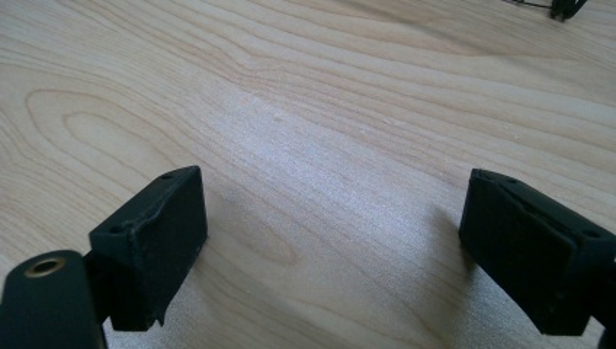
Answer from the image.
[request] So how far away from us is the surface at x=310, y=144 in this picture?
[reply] 11.6 cm
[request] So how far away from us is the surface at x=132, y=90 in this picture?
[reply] 12.7 cm
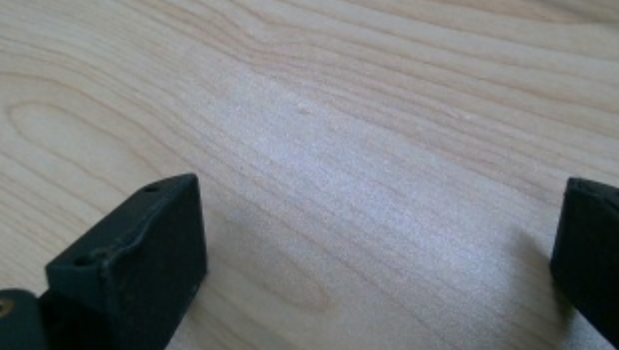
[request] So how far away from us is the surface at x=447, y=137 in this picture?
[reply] 11.5 cm
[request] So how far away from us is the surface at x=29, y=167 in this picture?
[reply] 11.9 cm
